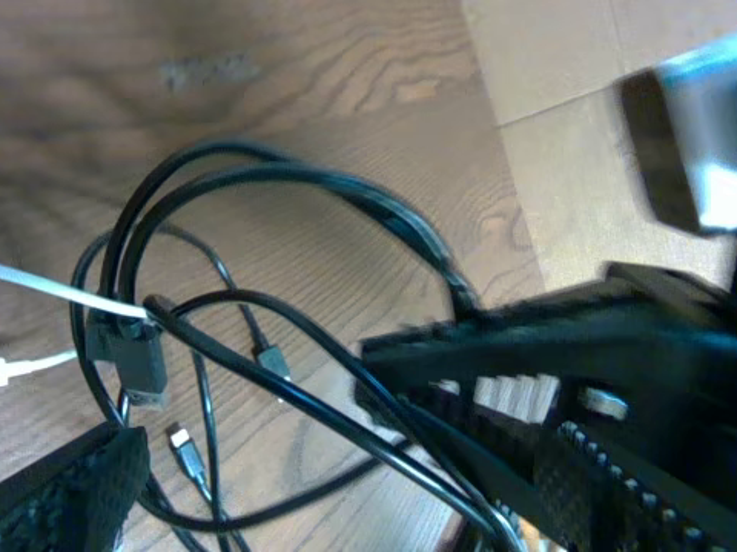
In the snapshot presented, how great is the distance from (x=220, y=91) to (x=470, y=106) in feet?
1.387

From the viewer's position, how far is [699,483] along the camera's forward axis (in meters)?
0.107

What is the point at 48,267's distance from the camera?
0.214 meters

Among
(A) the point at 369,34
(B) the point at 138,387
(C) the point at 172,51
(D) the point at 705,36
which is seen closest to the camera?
(B) the point at 138,387

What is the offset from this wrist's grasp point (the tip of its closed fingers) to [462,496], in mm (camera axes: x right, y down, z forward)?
(29, 22, 33)

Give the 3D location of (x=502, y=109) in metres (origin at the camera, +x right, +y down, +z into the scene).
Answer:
(0.190, -0.237, 0.718)

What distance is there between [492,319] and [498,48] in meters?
0.661

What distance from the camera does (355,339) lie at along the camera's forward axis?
384 millimetres

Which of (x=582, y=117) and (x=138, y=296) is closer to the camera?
(x=138, y=296)

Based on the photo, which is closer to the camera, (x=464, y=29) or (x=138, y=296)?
(x=138, y=296)

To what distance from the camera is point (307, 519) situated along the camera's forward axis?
1.035 ft

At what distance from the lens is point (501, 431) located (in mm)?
135

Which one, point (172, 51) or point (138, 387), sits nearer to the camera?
point (138, 387)

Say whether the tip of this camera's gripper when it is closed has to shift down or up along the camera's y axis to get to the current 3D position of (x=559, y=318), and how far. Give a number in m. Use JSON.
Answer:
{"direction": "up", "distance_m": 0.023}

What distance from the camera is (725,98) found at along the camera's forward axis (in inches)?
3.94

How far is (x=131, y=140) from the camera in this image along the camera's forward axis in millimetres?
256

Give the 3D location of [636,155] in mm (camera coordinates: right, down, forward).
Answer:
(66, -30, 126)

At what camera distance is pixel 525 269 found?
0.722m

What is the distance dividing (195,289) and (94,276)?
0.057 meters

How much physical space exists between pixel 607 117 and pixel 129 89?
60.4 cm

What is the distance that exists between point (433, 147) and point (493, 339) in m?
0.448

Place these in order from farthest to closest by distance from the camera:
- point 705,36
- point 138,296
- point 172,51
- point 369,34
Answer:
point 705,36, point 369,34, point 172,51, point 138,296

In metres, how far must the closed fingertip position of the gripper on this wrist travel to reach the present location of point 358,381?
0.042

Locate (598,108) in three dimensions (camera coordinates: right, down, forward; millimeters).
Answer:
(299, -220, 663)

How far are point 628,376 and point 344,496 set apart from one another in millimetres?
280

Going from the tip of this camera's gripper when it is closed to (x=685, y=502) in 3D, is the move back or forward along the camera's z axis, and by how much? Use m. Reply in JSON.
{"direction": "back", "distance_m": 0.027}

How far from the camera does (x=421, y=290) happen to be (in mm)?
475
